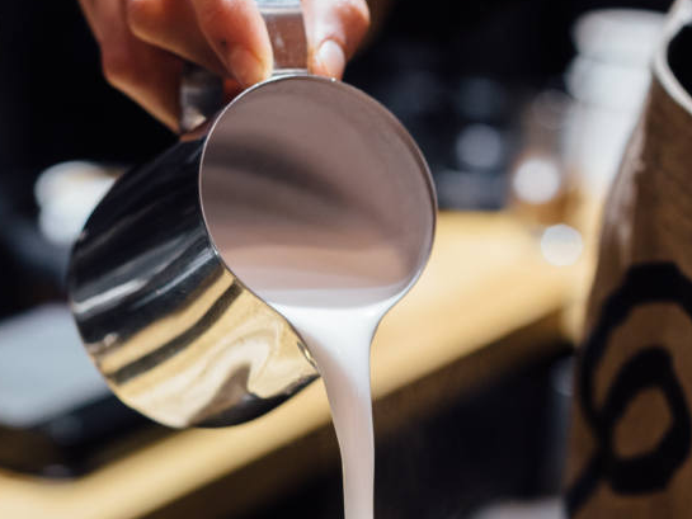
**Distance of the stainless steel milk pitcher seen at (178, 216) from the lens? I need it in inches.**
25.8 in

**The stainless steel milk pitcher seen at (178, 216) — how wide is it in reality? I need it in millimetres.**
87 mm

